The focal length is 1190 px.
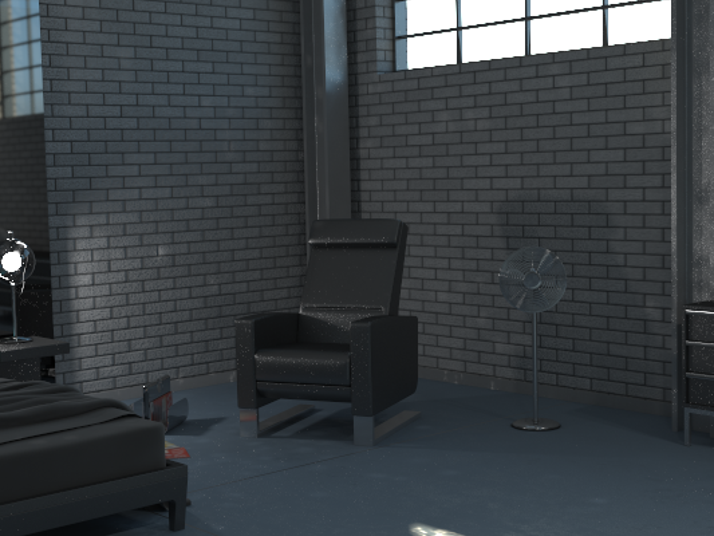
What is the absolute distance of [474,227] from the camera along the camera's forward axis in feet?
24.3

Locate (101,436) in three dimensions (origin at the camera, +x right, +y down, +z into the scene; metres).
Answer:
(-0.95, 0.62, 4.35)

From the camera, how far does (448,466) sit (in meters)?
5.49

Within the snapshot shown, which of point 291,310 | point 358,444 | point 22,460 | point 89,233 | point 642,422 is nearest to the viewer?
point 22,460

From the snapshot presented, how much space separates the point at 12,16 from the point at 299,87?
224cm

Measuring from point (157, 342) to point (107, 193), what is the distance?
3.27ft

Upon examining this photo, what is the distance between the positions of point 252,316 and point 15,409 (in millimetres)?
1754

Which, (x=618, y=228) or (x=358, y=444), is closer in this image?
(x=358, y=444)

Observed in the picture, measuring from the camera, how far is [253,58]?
7.84m

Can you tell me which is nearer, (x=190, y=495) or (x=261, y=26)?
(x=190, y=495)

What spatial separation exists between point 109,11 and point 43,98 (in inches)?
27.7

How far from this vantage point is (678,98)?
19.7 feet

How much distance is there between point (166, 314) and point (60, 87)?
1561 millimetres

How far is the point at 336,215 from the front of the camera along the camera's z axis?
26.2 feet

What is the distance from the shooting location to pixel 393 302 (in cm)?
647

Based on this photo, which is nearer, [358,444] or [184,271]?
[358,444]

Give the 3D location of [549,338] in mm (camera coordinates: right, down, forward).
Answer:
(1126, 413, 7055)

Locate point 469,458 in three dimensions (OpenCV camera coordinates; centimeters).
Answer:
(53, 90, 563)

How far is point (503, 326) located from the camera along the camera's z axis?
24.0ft

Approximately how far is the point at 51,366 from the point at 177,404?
0.87 meters

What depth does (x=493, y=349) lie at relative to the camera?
7370 mm

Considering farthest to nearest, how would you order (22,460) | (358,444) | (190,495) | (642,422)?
1. (642,422)
2. (358,444)
3. (190,495)
4. (22,460)

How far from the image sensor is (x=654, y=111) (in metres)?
6.44
